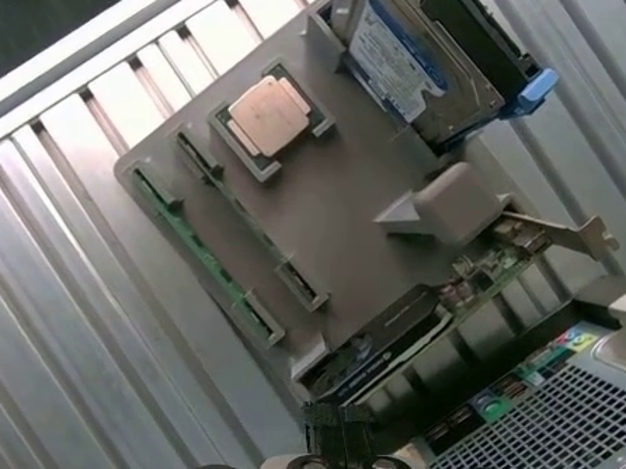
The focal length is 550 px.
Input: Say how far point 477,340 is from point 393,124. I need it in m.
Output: 0.161 m
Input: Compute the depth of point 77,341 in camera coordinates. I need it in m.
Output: 0.378 m
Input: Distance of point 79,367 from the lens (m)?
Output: 0.378 m
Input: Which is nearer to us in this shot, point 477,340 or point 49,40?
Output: point 477,340
